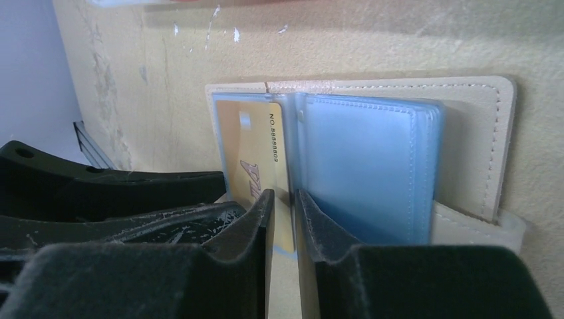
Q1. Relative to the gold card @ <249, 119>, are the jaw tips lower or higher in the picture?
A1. In the picture, the jaw tips appear lower than the gold card @ <249, 119>.

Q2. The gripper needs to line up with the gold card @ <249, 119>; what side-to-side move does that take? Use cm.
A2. 1.9 cm to the left, roughly.

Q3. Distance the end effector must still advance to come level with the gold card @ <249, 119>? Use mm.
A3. 35 mm ahead.

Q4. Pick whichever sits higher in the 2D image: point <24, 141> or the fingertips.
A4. In the 2D image, point <24, 141> appears higher than the fingertips.

